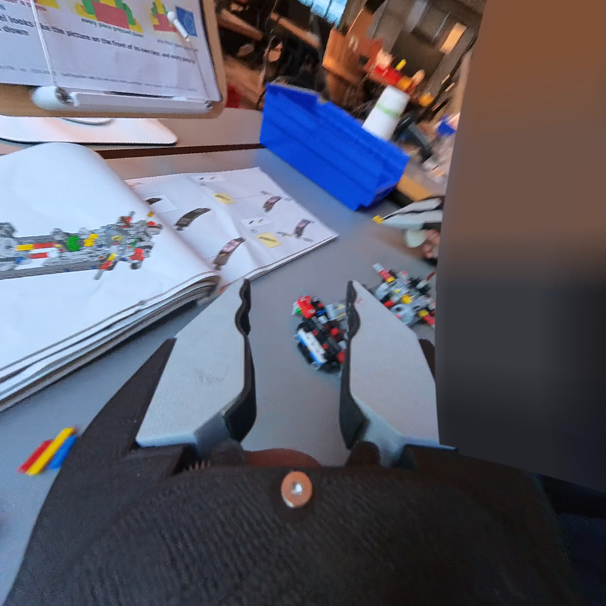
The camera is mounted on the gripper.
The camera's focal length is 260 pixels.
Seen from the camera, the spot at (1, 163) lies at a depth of 215 millimeters.
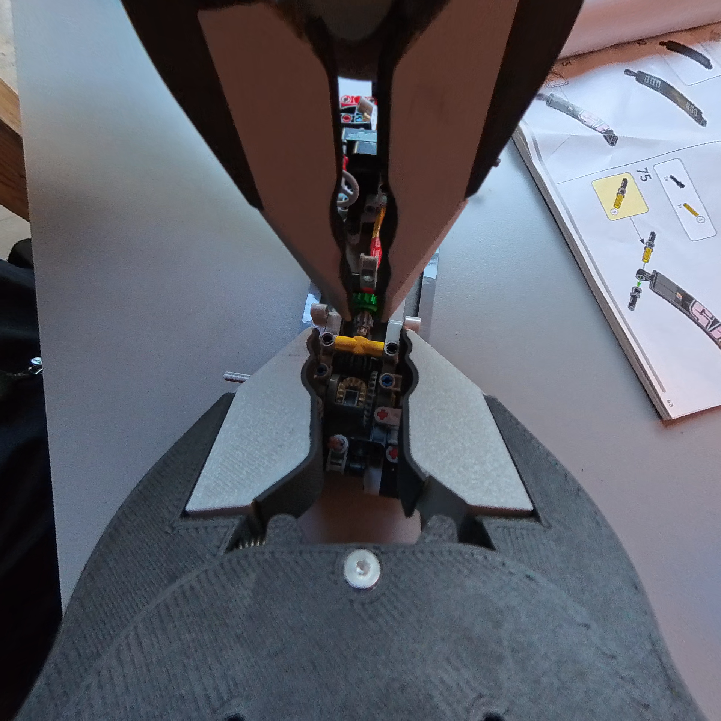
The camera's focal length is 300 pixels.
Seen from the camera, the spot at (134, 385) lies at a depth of 174 millimeters.
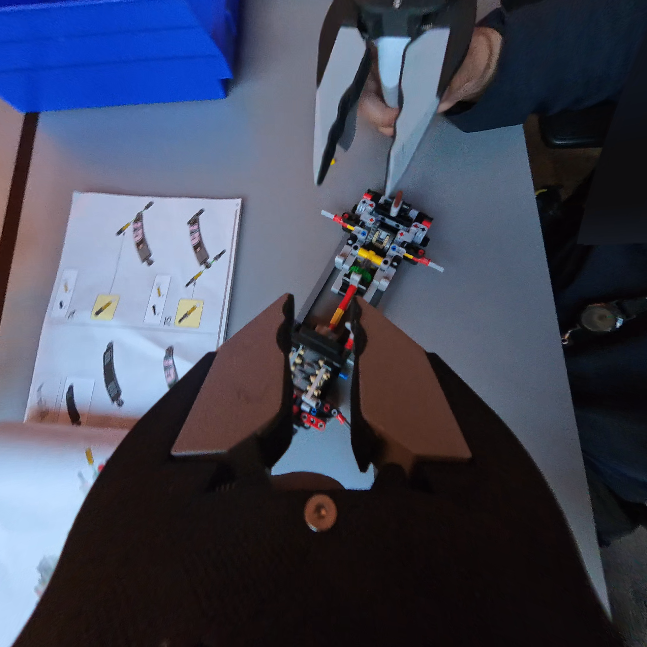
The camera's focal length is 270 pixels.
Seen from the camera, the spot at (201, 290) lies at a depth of 285 millimeters.
